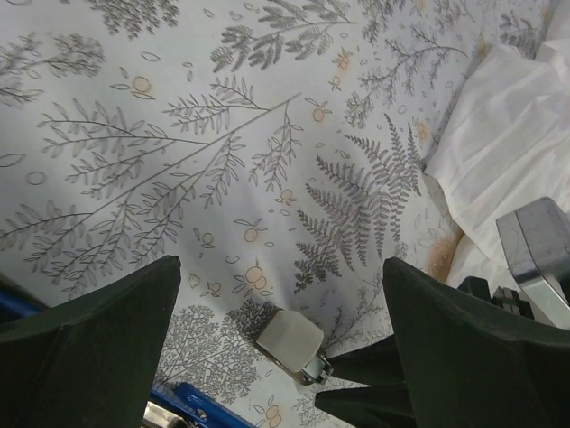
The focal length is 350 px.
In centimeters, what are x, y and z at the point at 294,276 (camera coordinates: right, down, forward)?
(0.6, 4.1, 22.7)

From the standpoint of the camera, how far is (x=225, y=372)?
8.10 inches

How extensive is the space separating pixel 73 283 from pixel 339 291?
165 millimetres

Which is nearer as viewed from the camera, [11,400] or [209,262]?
[11,400]

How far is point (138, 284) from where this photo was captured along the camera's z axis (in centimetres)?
10.8

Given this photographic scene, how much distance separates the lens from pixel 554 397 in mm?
56

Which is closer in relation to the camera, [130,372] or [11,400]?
[11,400]

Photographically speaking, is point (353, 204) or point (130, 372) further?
point (353, 204)

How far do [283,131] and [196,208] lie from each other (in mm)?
70

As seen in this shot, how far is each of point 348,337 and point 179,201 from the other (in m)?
0.162

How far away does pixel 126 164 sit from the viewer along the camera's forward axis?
0.166 m

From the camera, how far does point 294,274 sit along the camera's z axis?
0.745 feet

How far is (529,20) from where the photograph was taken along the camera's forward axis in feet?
1.198

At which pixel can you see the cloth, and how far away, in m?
(511, 132), 0.294 m

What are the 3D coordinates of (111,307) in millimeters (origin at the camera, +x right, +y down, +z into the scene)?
(-46, 25, 92)

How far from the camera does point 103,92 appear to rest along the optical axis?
158 millimetres

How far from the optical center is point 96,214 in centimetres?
16.1

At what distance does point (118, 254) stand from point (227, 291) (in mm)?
63
